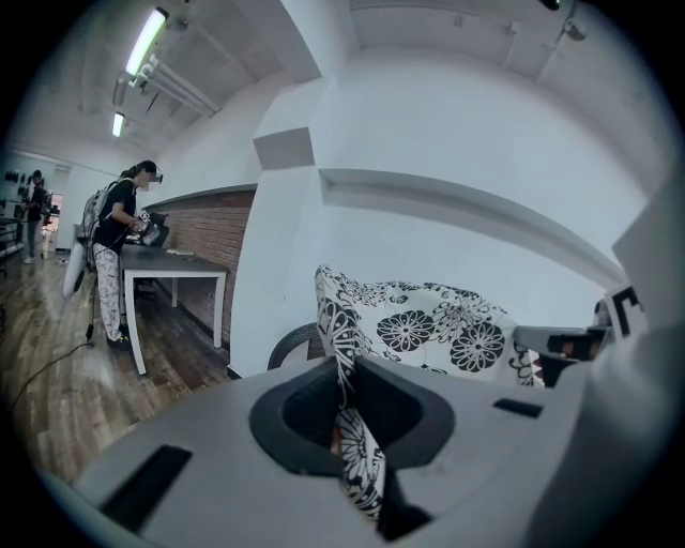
* **closer one (pixel <257, 265>, pixel <202, 317>):** pixel <257, 265>
* **pixel <371, 167> distance from viewpoint (cm):** 70
* **pixel <299, 201>–pixel <257, 265> distance (cm):** 42
* **true distance pixel <322, 211> to pixel <455, 171> (cm):** 74
* **closest between pixel <299, 201> and pixel <322, 211>:** pixel <299, 201>
* **range to pixel <276, 170> (cm):** 83
* **depth to pixel <455, 171> (cm):** 59
